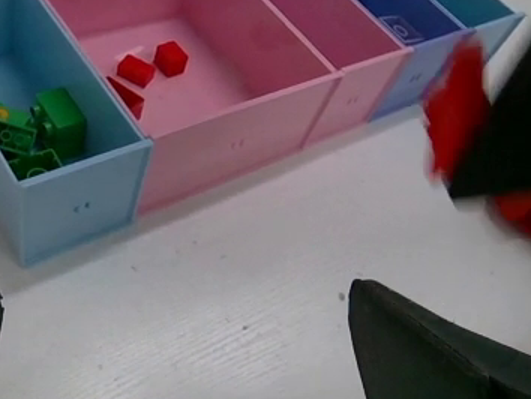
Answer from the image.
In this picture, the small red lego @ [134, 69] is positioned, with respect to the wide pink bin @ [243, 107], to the left.
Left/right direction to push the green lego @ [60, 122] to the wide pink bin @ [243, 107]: right.
